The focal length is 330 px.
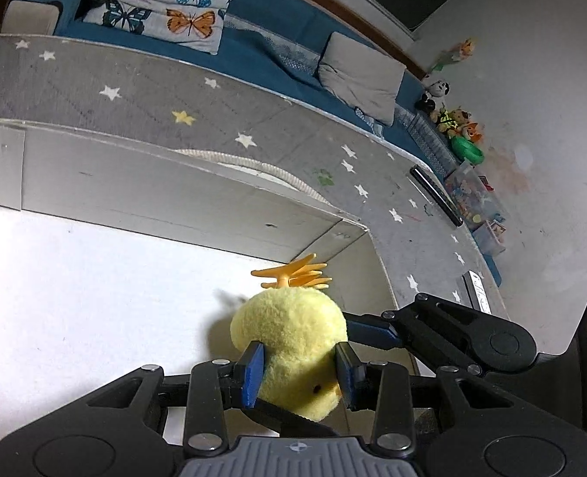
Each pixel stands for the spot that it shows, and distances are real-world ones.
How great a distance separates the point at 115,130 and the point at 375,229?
31.7 centimetres

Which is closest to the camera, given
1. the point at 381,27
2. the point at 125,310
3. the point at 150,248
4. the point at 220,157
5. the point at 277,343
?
the point at 277,343

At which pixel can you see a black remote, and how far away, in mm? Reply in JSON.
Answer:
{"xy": [437, 197], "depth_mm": 639}

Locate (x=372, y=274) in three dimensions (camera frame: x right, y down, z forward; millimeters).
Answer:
(59, 26, 237)

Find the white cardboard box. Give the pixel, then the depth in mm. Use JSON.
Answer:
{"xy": [167, 191], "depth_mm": 179}

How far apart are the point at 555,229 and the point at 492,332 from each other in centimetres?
211.2

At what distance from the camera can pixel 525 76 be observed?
1.687m

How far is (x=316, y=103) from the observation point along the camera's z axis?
1456mm

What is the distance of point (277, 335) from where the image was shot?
0.146 m

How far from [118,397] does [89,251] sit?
0.132m

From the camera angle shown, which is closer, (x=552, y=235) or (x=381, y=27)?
(x=552, y=235)

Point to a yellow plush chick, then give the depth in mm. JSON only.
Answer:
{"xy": [293, 335], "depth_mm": 143}

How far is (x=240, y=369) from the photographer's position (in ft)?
0.337

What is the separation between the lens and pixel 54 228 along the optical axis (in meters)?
0.163

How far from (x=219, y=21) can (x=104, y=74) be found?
1168mm

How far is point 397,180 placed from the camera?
1.836 ft

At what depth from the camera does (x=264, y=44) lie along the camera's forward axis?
1482 millimetres

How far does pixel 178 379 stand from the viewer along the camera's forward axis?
9.1 centimetres

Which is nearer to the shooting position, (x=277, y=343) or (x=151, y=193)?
(x=277, y=343)

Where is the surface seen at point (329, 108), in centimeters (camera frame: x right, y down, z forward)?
(17.3, -65.1, 151.8)
